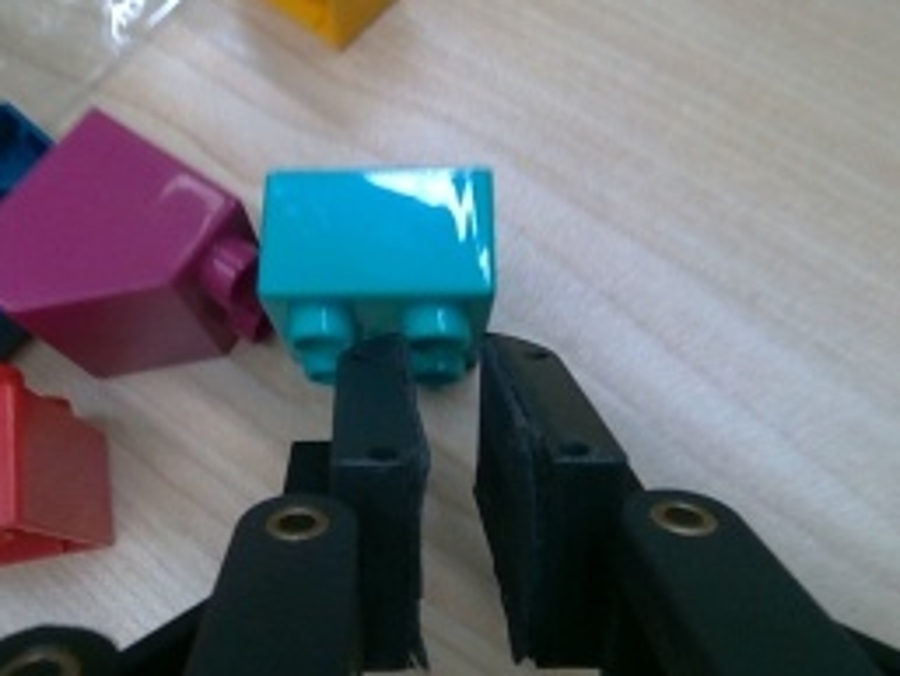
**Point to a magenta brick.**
(106, 267)

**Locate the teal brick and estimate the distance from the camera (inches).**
(379, 253), 4.1 in

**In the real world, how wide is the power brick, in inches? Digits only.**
not visible

